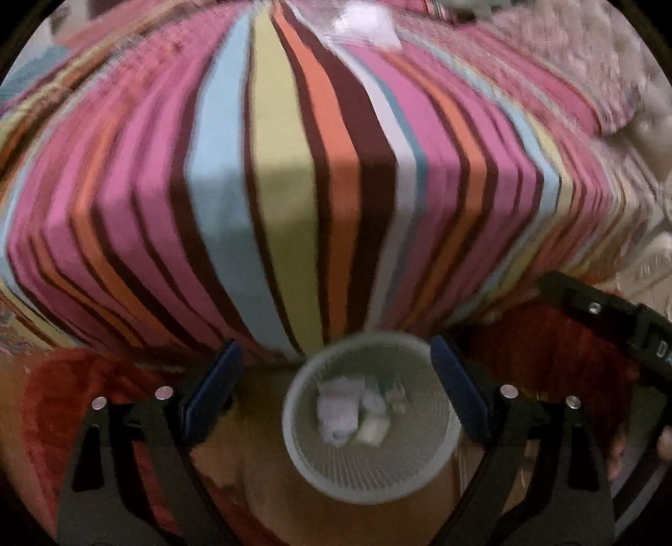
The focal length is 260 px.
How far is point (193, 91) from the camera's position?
5.36 inches

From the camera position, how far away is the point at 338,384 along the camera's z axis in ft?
1.370

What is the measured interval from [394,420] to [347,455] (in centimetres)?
11.3

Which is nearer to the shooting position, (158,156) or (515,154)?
(158,156)

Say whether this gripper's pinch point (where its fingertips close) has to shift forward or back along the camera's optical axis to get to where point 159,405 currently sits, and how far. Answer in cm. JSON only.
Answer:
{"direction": "back", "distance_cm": 7.3}

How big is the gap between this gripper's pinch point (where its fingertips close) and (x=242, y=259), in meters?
0.079

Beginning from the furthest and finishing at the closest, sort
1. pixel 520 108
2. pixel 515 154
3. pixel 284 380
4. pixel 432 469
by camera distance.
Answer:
pixel 284 380 → pixel 432 469 → pixel 520 108 → pixel 515 154

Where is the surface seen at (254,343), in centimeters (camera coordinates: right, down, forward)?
(-8.8, 7.6, 26.2)

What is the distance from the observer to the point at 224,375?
3.50 inches

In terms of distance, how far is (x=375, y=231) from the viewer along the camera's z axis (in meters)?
0.166

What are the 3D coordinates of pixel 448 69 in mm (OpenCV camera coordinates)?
(131, -239, 210)

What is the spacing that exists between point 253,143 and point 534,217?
243 millimetres

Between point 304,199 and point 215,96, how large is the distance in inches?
4.19

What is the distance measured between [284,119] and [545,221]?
0.256m

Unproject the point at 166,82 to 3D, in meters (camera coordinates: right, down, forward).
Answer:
(-0.150, -0.169, 0.145)

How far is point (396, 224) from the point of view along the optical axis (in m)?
0.165

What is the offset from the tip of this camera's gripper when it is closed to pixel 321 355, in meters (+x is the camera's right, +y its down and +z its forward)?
(-0.018, 0.070, 0.190)

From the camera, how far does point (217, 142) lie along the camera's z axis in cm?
12.1

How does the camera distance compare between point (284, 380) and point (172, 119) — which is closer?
point (172, 119)

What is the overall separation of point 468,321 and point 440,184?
0.407 meters

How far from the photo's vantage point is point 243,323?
220 millimetres

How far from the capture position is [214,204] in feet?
0.414

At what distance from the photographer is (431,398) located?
36.5 cm

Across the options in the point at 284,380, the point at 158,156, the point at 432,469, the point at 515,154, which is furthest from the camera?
the point at 284,380

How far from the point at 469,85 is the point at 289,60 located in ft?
0.607

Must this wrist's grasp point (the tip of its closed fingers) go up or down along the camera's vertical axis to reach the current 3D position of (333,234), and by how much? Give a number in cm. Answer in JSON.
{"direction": "up", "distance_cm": 5.9}

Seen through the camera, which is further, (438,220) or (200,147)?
(438,220)
